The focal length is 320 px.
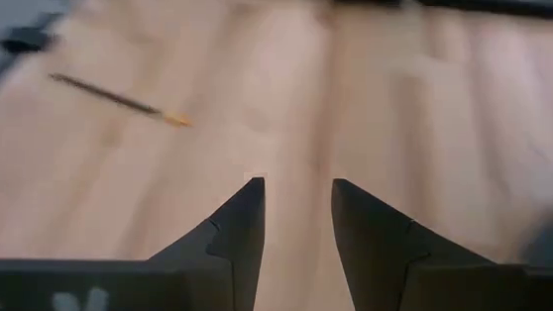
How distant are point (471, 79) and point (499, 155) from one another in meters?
0.094

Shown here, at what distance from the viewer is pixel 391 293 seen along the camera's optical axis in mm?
66

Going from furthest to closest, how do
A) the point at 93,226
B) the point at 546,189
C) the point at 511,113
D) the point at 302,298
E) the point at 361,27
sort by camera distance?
the point at 361,27, the point at 511,113, the point at 546,189, the point at 93,226, the point at 302,298

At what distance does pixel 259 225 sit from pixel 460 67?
34.4cm

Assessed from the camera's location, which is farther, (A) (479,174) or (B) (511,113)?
(B) (511,113)

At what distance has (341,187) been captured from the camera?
3.90 inches

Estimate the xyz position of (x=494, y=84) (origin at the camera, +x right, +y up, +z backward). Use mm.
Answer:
(223, 72, -328)

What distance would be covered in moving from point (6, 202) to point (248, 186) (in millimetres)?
257

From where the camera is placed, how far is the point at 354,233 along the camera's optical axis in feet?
0.277

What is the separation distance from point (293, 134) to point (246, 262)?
22.5 cm

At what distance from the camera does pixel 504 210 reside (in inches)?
9.94

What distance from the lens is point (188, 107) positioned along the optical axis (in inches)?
12.00

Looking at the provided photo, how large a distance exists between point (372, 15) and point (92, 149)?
0.341m

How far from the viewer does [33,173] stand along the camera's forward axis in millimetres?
263

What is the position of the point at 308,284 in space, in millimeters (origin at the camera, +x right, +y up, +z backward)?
(22, -89, -220)

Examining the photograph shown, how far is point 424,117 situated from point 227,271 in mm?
295

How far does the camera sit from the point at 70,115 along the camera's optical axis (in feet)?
0.975

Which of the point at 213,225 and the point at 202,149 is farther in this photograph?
the point at 202,149

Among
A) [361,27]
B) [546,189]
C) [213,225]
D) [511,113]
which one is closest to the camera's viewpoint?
[213,225]

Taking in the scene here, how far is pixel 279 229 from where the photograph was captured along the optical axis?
0.791 ft

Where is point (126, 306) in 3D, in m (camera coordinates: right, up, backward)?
(-0.017, -0.017, -0.036)

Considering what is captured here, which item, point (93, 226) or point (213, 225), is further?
point (93, 226)

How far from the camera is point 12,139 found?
28.1 cm
